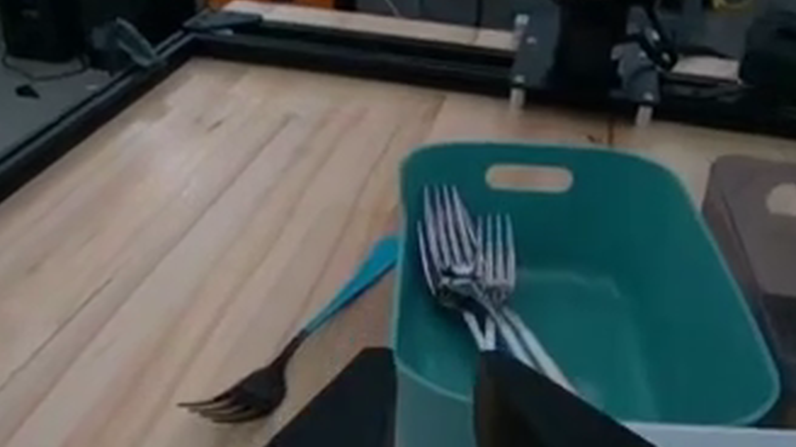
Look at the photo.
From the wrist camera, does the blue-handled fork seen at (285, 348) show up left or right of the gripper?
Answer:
left
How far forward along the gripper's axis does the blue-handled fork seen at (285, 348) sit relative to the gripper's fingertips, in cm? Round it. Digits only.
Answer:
27
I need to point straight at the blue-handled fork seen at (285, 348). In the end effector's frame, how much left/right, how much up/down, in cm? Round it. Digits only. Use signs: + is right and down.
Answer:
[-6, 13]
